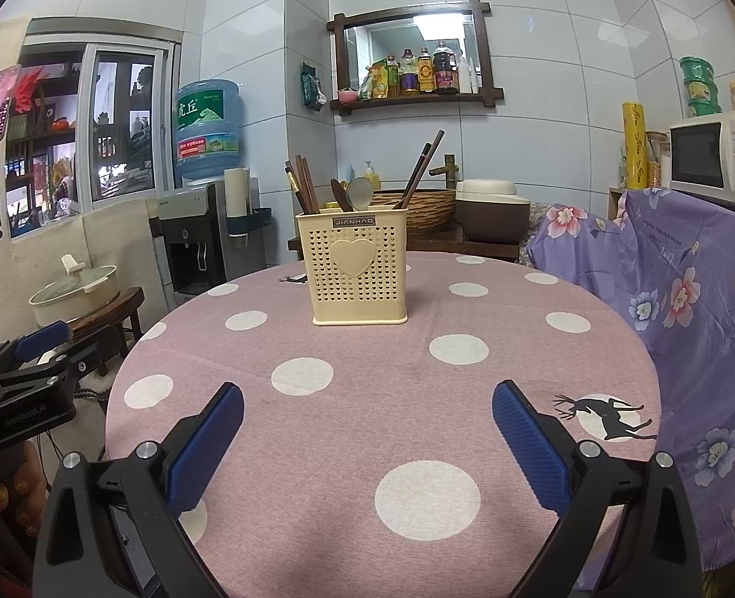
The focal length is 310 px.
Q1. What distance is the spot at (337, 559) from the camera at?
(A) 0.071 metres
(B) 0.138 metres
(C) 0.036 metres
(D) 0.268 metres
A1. (B) 0.138 metres

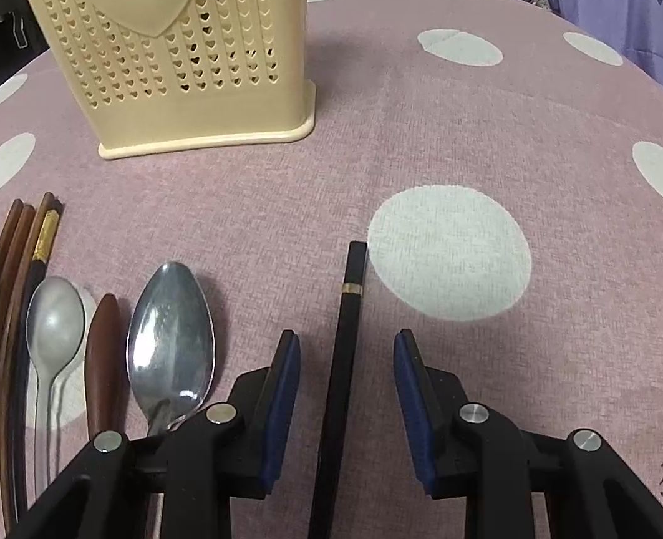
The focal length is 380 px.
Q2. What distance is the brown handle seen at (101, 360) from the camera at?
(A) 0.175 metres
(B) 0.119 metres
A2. (B) 0.119 metres

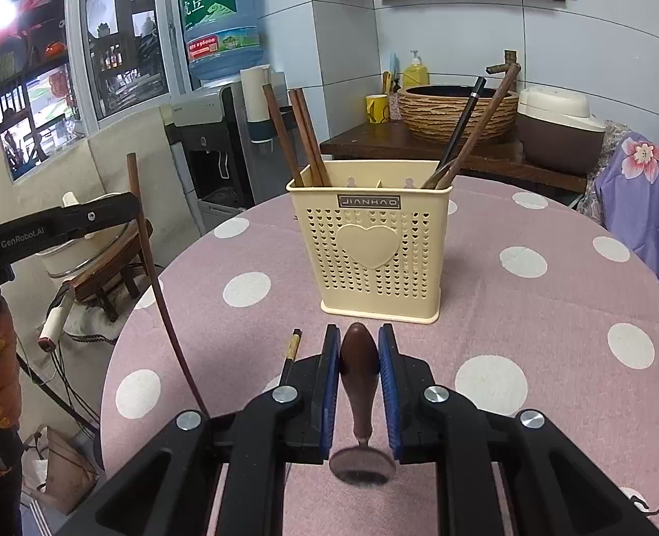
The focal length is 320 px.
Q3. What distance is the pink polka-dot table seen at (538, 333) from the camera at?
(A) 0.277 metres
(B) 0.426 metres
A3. (A) 0.277 metres

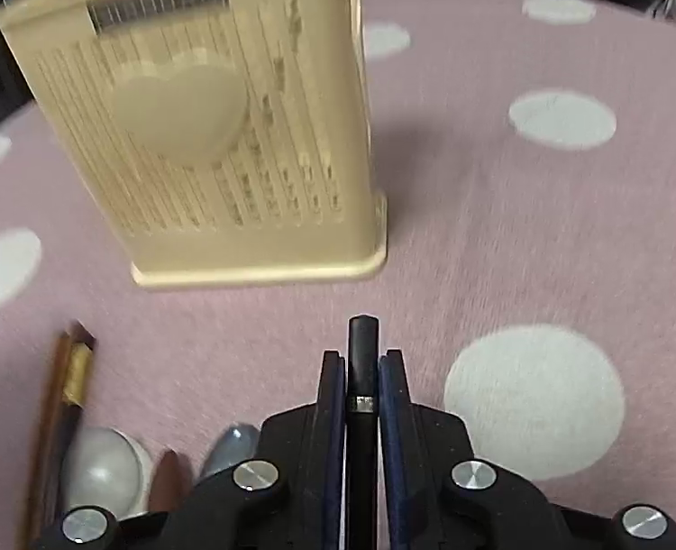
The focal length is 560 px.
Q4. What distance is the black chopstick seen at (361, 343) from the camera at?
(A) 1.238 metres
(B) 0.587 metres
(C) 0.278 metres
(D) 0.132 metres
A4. (D) 0.132 metres

